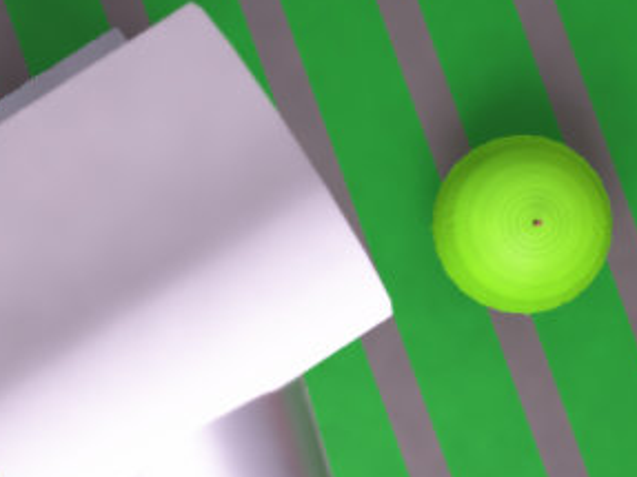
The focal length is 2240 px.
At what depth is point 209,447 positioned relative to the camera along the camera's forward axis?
0.403 meters

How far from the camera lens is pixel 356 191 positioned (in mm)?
944

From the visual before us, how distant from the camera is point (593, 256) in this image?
89.4 cm

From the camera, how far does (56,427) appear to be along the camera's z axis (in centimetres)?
38.1

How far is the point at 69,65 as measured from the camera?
0.790 metres

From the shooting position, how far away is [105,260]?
37.7 centimetres
